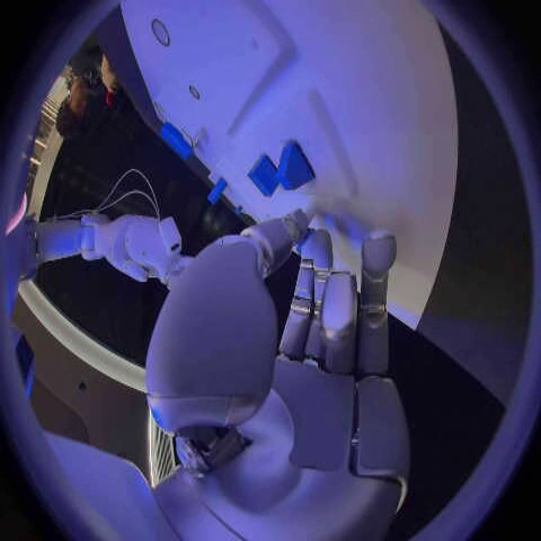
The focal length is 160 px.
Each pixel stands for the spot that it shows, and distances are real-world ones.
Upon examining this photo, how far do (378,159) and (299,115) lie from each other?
0.039 m

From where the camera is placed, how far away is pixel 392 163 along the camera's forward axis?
0.048 meters

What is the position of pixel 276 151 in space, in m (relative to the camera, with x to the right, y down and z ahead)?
(0.002, -0.062, 0.090)

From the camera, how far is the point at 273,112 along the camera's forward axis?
6.5cm

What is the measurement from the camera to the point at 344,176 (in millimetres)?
69

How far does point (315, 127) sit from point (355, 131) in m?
0.018

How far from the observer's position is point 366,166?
0.195 feet

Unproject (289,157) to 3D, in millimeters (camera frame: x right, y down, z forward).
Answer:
(9, -48, 73)

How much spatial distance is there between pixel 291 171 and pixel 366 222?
2.28 inches

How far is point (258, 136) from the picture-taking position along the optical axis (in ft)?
0.296

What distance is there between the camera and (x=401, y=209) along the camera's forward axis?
2.39 inches

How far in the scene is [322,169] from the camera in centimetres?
7.6

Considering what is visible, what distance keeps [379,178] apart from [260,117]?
7.1 centimetres

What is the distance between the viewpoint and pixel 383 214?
7.4cm

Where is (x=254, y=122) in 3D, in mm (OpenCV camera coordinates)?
(-12, -76, 81)

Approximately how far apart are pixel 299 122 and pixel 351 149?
0.027 m

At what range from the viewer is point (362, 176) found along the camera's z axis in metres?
0.066
